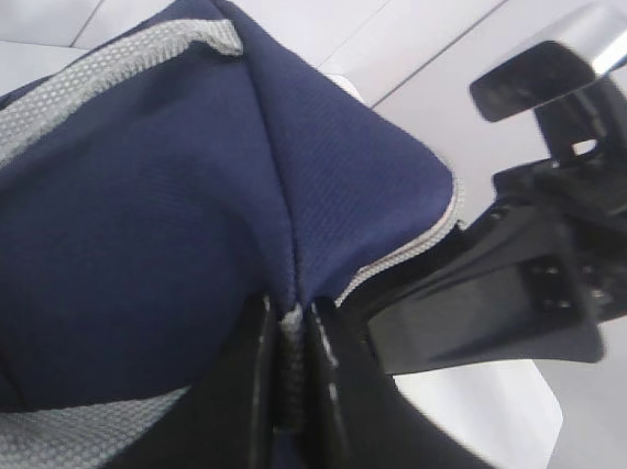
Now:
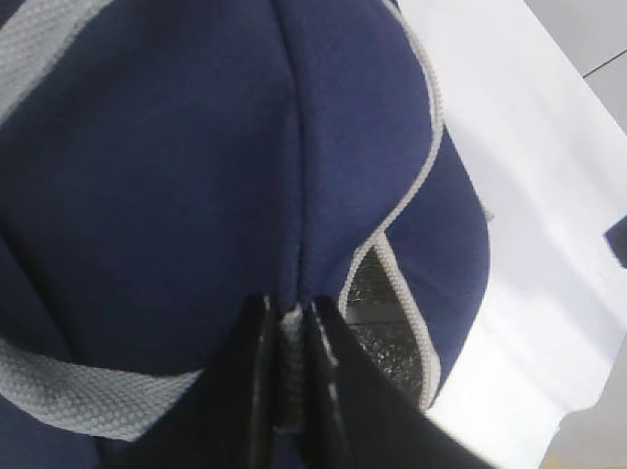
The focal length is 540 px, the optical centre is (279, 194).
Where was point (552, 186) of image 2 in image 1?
[455, 381]
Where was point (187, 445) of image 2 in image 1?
on the gripper
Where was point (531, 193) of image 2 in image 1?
[436, 387]
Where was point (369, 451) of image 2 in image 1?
on the gripper
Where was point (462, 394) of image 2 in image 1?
out of view
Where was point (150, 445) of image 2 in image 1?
on the gripper
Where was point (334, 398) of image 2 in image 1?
on the gripper
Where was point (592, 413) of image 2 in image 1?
out of view
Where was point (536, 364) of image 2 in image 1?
out of view
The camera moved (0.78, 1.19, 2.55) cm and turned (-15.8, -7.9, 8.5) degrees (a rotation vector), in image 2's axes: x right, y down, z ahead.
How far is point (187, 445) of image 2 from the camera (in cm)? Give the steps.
Match in image 1: it moves with the camera, so can't triangulate
Depth by eye ≈ 6.6 cm
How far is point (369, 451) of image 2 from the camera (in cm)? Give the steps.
Match in image 1: it moves with the camera, so can't triangulate
Depth by eye ≈ 6.5 cm
